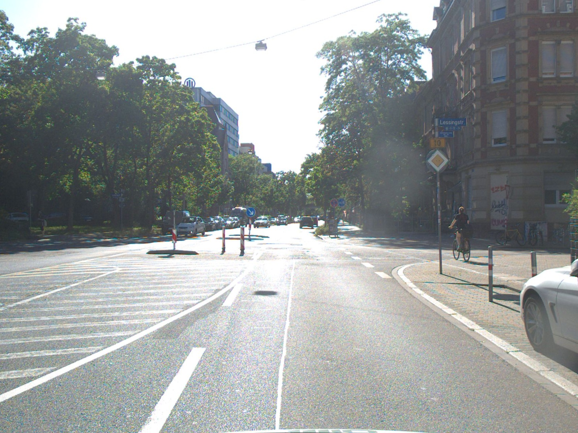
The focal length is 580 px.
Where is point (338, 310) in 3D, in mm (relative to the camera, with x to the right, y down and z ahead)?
(781, 1413, 9213)

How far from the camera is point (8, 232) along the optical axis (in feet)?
126

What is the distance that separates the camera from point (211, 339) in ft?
23.7

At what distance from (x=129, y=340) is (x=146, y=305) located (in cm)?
265

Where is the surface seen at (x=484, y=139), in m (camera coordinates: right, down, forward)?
(11.78, -4.44, 34.81)

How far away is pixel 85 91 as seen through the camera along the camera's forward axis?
4005 centimetres

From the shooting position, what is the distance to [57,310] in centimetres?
911

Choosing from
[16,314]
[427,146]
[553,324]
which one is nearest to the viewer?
[553,324]

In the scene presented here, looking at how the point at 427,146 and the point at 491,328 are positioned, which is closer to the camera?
the point at 491,328

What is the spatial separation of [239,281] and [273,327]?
508cm

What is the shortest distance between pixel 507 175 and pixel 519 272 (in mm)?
20816

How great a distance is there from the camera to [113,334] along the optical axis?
737 centimetres

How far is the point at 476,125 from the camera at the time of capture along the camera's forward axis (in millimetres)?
35166

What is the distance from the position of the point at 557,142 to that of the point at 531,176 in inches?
89.9

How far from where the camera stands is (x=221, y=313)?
888 centimetres

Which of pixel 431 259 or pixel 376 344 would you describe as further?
pixel 431 259

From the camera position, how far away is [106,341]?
273 inches

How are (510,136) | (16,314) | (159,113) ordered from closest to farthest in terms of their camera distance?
(16,314) → (510,136) → (159,113)

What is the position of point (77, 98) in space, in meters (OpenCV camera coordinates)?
(-14.41, -7.64, 39.92)

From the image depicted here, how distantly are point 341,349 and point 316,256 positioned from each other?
14.4 m

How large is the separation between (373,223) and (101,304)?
36.3 metres

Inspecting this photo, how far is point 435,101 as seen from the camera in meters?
49.1

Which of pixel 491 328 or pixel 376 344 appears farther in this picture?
pixel 491 328
